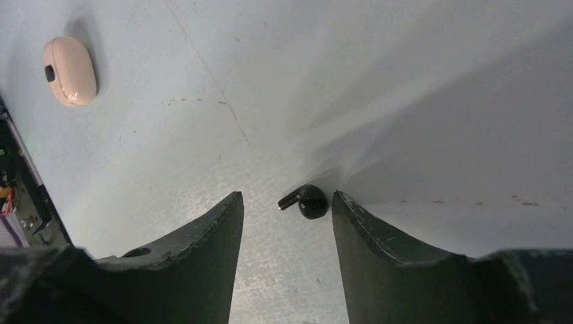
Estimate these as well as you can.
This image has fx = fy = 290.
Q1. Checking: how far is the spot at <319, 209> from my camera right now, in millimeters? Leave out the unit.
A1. 155

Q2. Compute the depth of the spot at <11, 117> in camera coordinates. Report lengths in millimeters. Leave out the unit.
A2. 350

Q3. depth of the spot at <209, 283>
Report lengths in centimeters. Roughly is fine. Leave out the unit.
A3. 8

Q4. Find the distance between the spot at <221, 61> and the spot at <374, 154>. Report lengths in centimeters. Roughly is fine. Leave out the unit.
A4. 10

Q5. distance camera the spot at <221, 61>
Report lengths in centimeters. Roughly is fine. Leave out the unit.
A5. 17

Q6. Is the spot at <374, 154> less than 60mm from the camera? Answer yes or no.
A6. No.

